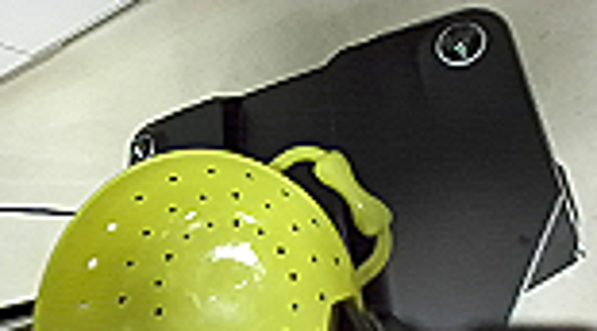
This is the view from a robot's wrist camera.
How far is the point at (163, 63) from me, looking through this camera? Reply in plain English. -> Roughly 40.5 inches from the viewpoint.
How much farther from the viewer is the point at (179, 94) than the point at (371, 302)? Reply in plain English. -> That's about 23.5 inches.
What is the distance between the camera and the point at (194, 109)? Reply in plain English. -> It's about 24.3 inches away.
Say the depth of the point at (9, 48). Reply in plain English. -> Looks like 46.4 inches.
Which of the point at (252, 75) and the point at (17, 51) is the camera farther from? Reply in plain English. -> The farther one is the point at (17, 51).
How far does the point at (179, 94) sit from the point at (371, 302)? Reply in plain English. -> Best guess: 32.0 inches.
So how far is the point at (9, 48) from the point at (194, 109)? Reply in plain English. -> Somewhere around 39.9 inches.
